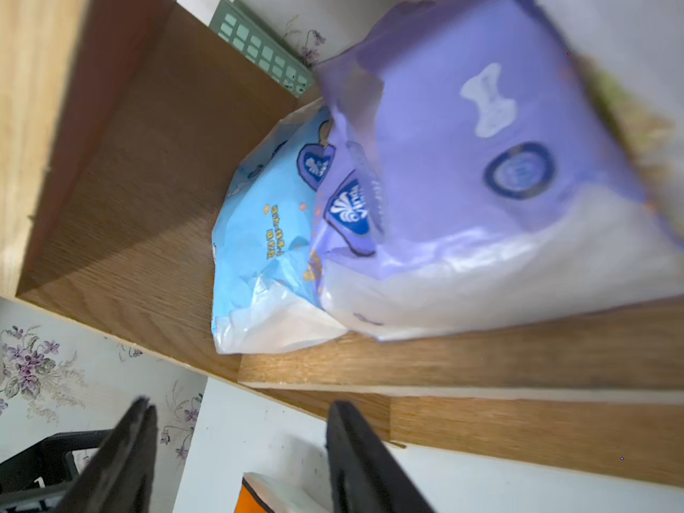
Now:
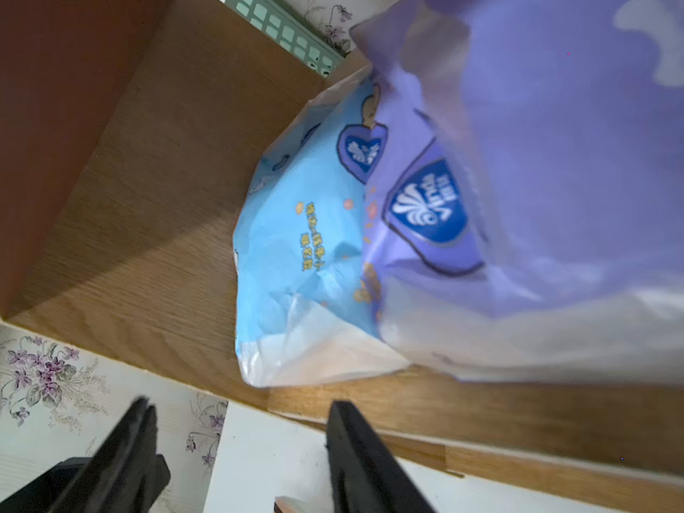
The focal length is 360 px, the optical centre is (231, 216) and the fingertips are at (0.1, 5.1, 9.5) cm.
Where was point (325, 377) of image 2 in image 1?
[284, 346]
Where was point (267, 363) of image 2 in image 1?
[237, 331]
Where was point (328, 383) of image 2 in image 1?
[286, 352]
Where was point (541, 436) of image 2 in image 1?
[428, 374]
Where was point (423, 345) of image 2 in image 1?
[347, 308]
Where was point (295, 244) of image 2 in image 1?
[262, 238]
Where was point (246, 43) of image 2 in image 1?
[228, 64]
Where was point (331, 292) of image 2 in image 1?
[286, 273]
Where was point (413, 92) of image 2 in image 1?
[342, 127]
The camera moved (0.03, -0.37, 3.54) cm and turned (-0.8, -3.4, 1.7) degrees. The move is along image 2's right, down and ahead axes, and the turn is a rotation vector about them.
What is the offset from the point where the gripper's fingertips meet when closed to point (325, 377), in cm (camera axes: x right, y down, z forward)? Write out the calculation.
Match in image 1: (284, 346)
Lens distortion: small
Without the rotation = (284, 346) rotated by (0.8, 3.4, -1.7) degrees = (310, 340)
Parallax in y = 340 - 377 = -37 px
Pixels from centre = 340 - 216 = 124 px
Depth = (focal length · move down - pixels from centre · move ahead) / parallax = (360 · (-0.37) - 124 · 3.54) / (-37) = (-133.2 - 438.96) / (-37) = -572.16 / (-37) = 15.5 cm
Right of the camera ≈ 4.0 cm
Down from the camera ≈ 6.5 cm
From the fingertips = (right, down, depth) - fingertips = (4.0, 6.5, 15.5) - (0.1, 5.1, 9.5) = (3.9, 1.4, 6.0) cm
Between the fingers? no
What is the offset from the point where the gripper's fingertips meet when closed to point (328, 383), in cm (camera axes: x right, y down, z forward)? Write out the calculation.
Match in image 1: (286, 352)
Lens distortion: small
Without the rotation = (286, 352) rotated by (0.8, 3.4, -1.7) degrees = (312, 346)
Parallax in y = 346 - 383 = -37 px
Pixels from centre = 346 - 216 = 130 px
Depth = (focal length · move down - pixels from centre · move ahead) / parallax = (360 · (-0.37) - 130 · 3.54) / (-37) = (-133.2 - 460.2) / (-37) = -593.4 / (-37) = 16.0 cm
Right of the camera ≈ 4.3 cm
Down from the camera ≈ 6.9 cm
From the fingertips = (right, down, depth) - fingertips = (4.3, 6.9, 16.0) - (0.1, 5.1, 9.5) = (4.2, 1.8, 6.5) cm
Between the fingers? no
